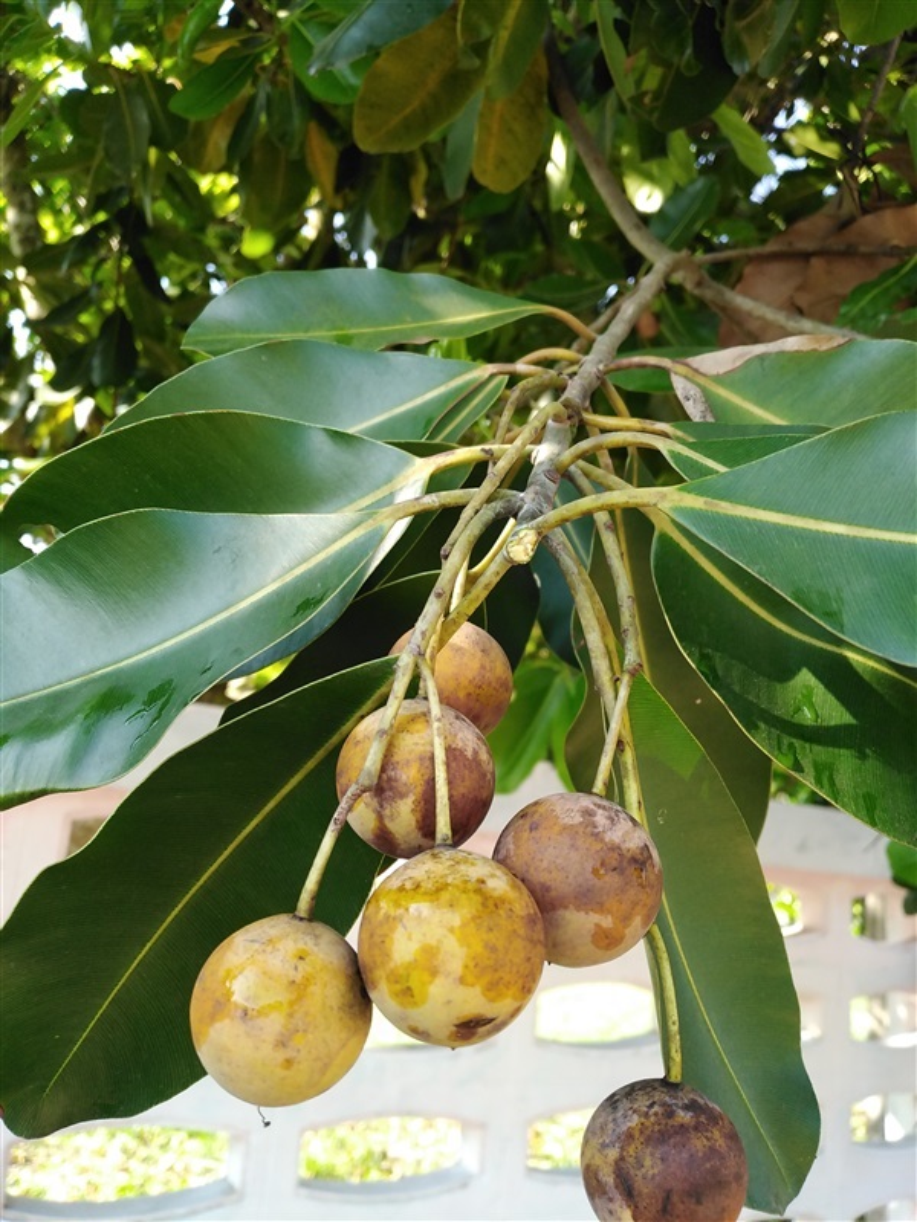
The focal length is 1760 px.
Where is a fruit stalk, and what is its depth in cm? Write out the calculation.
Location: (437, 758)
Endpoints: (425, 659), (447, 843)
Size in the image = √((447 − 425)² + (843 − 659)²) = 185 px
Physical size ≈ 3.5 cm
Depth = focal length × physical size / size in the image = 1760 × 3.5 / 185 = 33.3 cm
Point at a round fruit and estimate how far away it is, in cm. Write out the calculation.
Location: (451, 947)
Endpoints: (443, 846), (456, 1047)
Size in the image = √((456 − 443)² + (1047 − 846)²) = 201 px
Physical size ≈ 3.6 cm
Depth = focal length × physical size / size in the image = 1760 × 3.6 / 201 = 31.5 cm
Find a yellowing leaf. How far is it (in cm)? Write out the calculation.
Location: (512, 132)
Endpoints: (489, 188), (543, 52)
Size in the image = √((543 − 489)² + (188 − 52)²) = 146 px
Physical size ≈ 5.6 cm
Depth = focal length × physical size / size in the image = 1760 × 5.6 / 146 = 67.5 cm
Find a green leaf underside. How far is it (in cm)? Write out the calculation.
Location: (725, 958)
Endpoints: (647, 683), (789, 1201)
Size in the image = √((789 − 647)² + (1201 − 683)²) = 537 px
Physical size ≈ 13.8 cm
Depth = focal length × physical size / size in the image = 1760 × 13.8 / 537 = 45.2 cm
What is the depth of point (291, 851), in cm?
40.2
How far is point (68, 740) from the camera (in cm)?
35.5
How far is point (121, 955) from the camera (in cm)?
38.7
